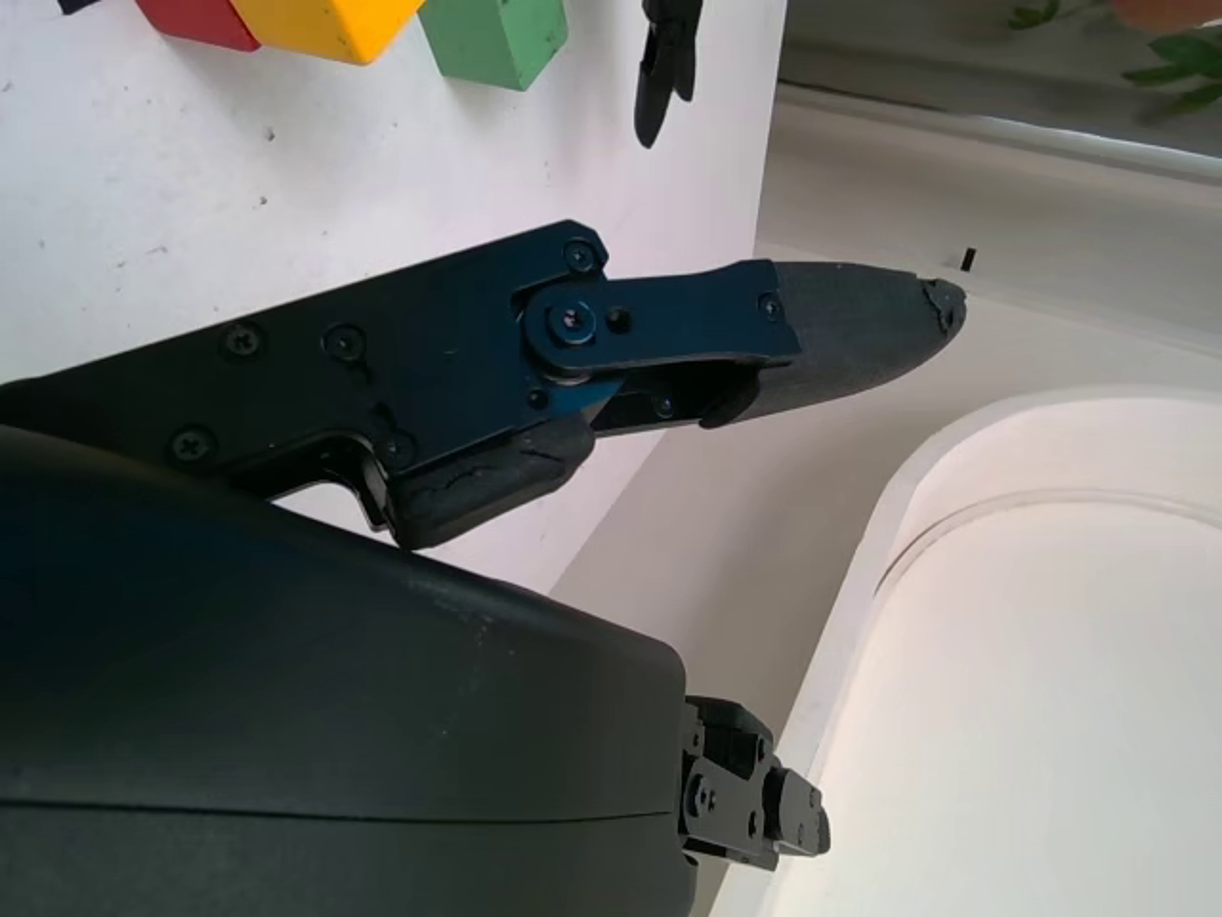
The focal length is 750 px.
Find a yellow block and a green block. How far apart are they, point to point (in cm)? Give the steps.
Yellow block: at (340, 29), depth ≈ 20.1 cm
Green block: at (499, 42), depth ≈ 33.3 cm
Gap across the image ≈ 7.3 cm
Depth gap = 33.3 − 20.1 = 13.2 cm
Distance = √(gap across the image² + depth gap²) = √(7.3² + 13.2²) = 15.1 cm
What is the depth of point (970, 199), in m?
2.02
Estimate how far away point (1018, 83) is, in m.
2.16
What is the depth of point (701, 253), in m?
0.81
